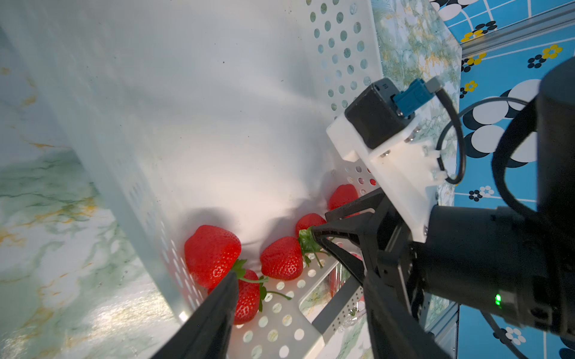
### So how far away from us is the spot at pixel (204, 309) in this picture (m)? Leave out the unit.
0.070

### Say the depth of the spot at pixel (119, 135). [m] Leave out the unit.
0.142

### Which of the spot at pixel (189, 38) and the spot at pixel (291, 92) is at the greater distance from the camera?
spot at pixel (291, 92)

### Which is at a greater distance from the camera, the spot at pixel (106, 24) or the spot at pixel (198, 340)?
spot at pixel (106, 24)

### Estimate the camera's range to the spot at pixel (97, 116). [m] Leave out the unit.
0.134

